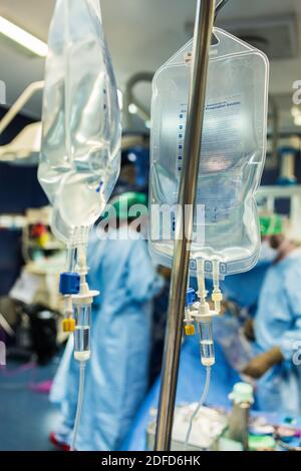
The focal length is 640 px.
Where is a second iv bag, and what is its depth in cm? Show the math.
Location: (218, 154)
Edge pixels: (206, 273), (218, 30)
Span in the image = √((218 − 206)² + (273 − 30)²) = 243 px
Real span ≈ 30.7 cm
Distance from the camera = focal length × real span / span in the image = 640 × 30.7 / 243 = 80.9 cm
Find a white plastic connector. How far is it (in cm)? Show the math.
Location: (216, 287)
Edge pixels: (215, 260), (217, 312)
Span in the image = √((217 − 215)² + (312 − 260)²) = 52 px
Real span ≈ 6.6 cm
Distance from the camera = focal length × real span / span in the image = 640 × 6.6 / 52 = 81.2 cm
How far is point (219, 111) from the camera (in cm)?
81.1
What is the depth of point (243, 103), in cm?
79.4
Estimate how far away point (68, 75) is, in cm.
78.4
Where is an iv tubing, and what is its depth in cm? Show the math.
Location: (78, 404)
Edge pixels: (73, 450), (83, 362)
Span in the image = √((83 − 73)² + (450 − 362)²) = 89 px
Real span ≈ 11.2 cm
Distance from the camera = focal length × real span / span in the image = 640 × 11.2 / 89 = 80.5 cm
